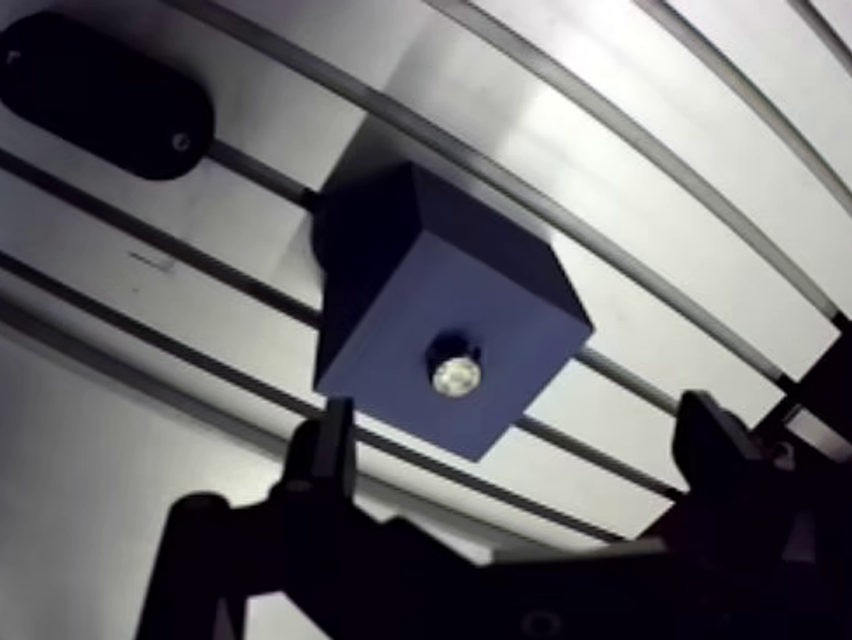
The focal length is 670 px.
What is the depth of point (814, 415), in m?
1.671
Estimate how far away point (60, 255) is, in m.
0.282
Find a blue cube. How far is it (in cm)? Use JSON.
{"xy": [415, 279], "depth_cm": 22.0}
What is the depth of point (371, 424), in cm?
34.5
